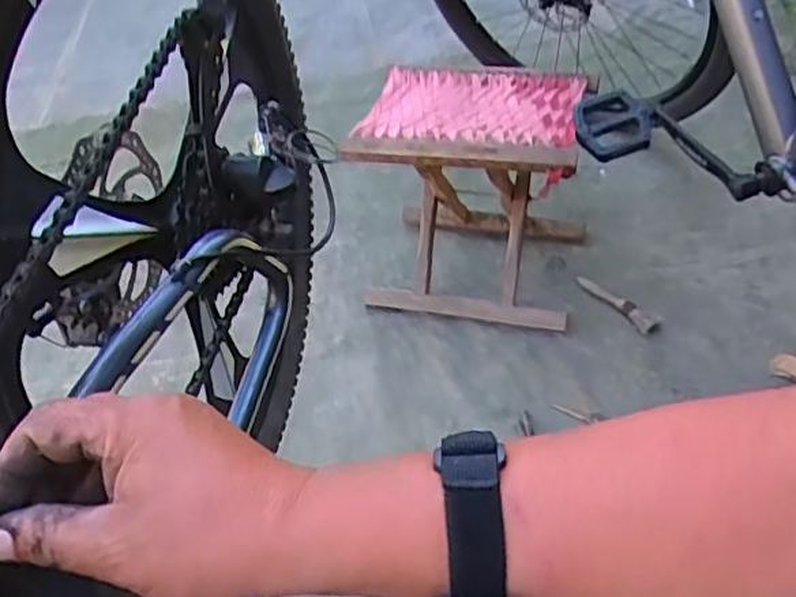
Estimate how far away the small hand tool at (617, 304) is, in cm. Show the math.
Opposite edges: (575, 280), (658, 329)
True size across the view ≈ 14.5 cm
Size in pixels = √((658 - 575)² + (329 - 280)²) = 96 px
Focal length ≈ 770 px
Distance from the camera = focal length · true size / size in pixels = 770 · 14.5 / 96 = 116.3 cm
